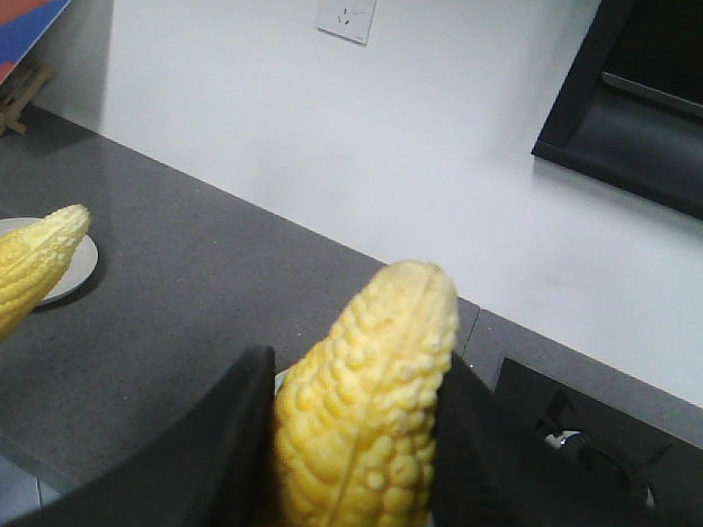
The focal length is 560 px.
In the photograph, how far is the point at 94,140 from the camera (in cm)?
113.7

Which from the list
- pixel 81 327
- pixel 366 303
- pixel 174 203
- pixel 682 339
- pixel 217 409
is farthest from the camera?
pixel 174 203

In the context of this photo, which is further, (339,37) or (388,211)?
(388,211)

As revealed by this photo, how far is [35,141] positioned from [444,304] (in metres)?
1.179

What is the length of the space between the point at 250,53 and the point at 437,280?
0.923 meters

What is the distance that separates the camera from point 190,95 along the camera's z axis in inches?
40.57

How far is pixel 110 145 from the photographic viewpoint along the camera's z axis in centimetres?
113.2

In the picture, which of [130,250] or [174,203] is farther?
[174,203]

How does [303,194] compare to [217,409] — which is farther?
[303,194]

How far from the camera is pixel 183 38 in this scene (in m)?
0.982

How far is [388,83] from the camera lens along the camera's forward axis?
0.874m

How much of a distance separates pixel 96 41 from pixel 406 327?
3.803 feet

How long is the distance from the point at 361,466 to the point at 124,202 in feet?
3.259

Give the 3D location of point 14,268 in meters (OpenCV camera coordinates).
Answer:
(-0.192, 0.003, 0.322)

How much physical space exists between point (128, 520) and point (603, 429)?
865 millimetres

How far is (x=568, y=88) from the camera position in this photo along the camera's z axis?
721mm

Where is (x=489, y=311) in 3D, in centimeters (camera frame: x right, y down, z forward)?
(24.3, 8.4, 98.9)

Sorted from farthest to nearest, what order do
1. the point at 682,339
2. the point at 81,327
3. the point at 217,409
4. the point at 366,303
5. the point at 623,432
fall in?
the point at 682,339
the point at 623,432
the point at 81,327
the point at 366,303
the point at 217,409

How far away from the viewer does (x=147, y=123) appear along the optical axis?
1.102 metres

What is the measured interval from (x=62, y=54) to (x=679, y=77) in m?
1.074

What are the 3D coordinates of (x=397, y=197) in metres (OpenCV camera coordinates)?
(0.080, -0.114, 0.962)

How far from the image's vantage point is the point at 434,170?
913mm

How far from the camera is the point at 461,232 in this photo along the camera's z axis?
94.6 cm
